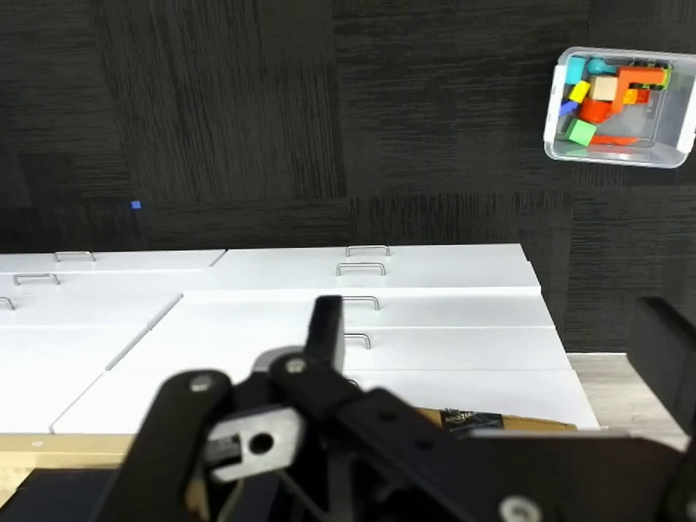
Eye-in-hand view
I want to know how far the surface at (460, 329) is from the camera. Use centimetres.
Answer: I'd estimate 96.1 centimetres.
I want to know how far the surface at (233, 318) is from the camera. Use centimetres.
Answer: I'd estimate 108.8 centimetres.
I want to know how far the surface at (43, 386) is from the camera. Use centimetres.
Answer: I'd estimate 90.9 centimetres.
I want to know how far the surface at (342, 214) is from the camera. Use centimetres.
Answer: I'd estimate 150.4 centimetres.
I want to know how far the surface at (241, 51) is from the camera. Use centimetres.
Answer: I'd estimate 137.7 centimetres.
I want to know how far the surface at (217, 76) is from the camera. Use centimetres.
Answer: I'd estimate 140.9 centimetres.
